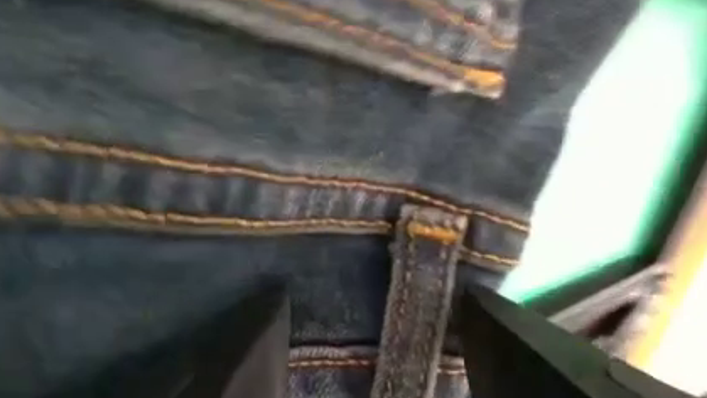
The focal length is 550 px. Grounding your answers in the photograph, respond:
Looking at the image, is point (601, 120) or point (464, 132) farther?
point (601, 120)

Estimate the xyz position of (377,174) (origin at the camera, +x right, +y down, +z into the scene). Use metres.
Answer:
(0.004, -0.004, 0.102)

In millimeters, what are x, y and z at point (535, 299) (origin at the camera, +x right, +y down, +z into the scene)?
(108, 60, 326)

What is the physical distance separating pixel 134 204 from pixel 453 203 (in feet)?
0.199

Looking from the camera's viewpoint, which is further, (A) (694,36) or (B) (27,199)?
(A) (694,36)

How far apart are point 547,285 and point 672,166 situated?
5.28 inches

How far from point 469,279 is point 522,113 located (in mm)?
35

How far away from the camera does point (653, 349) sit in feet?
1.783

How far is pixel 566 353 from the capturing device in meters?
0.075

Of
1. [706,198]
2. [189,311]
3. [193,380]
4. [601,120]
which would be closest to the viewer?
[193,380]

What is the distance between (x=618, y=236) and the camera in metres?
0.374

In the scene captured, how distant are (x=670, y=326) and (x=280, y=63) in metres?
0.571

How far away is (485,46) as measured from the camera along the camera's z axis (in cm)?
10.3

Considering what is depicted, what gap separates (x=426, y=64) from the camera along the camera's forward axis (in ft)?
0.323

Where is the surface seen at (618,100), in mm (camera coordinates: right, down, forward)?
(131, -49, 279)

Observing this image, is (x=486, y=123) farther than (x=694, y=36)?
No

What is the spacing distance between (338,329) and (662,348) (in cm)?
54.9

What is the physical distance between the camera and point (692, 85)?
33.7cm

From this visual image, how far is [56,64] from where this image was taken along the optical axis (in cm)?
6.8

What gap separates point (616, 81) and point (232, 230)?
0.239m

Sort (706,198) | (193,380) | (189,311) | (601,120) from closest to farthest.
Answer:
(193,380) < (189,311) < (601,120) < (706,198)

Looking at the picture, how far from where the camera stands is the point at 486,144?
11.1cm

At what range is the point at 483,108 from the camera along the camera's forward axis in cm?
10.9
